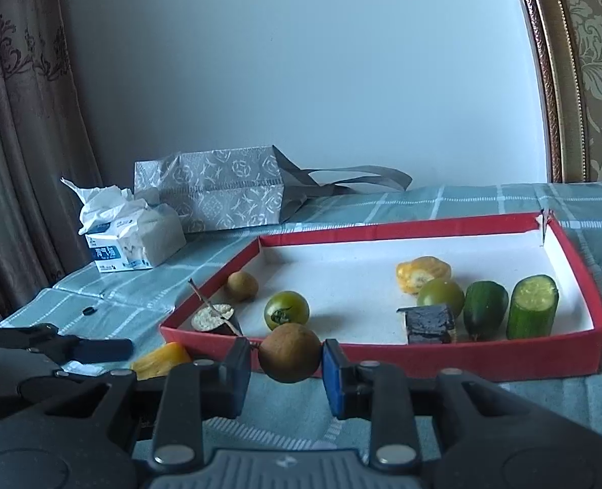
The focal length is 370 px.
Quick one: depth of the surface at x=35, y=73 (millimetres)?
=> 817 mm
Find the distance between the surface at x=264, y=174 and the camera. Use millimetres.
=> 544 mm
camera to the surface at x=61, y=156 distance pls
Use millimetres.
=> 958 mm
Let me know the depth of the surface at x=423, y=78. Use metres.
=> 0.649 m
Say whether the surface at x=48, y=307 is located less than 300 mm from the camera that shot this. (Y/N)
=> N
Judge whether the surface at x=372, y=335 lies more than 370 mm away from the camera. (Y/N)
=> N
